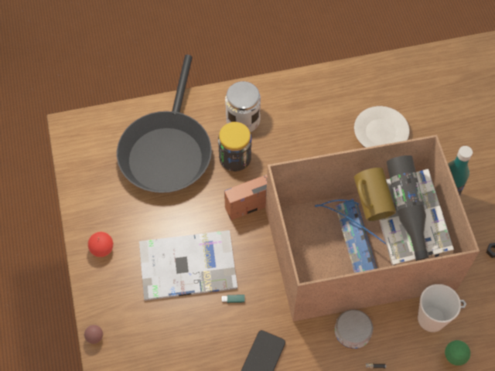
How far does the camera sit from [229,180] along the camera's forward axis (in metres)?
2.169

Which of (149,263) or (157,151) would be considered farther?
(157,151)

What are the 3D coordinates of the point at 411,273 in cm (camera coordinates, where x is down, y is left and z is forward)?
(19.2, -35.7, 186.8)

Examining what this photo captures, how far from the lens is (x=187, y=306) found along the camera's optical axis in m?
2.006

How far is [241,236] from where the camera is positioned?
2093 mm

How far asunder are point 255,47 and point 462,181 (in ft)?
5.580

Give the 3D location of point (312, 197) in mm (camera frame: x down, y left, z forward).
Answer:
(30, -162, 2117)

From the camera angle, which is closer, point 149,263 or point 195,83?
point 149,263

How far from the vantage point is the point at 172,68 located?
3490 millimetres

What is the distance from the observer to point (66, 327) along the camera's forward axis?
295.9cm

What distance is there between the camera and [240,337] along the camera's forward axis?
1970 millimetres

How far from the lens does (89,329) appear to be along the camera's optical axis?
1.935m

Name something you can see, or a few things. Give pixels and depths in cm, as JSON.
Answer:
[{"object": "pan", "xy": [165, 146], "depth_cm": 221.2}, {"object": "can", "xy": [353, 328], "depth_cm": 194.4}]

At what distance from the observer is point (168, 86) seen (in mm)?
3446

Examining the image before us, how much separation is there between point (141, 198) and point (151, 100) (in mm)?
294

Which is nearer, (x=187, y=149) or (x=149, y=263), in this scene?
(x=149, y=263)

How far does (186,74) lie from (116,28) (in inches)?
56.80

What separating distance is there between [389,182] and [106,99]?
1.723m
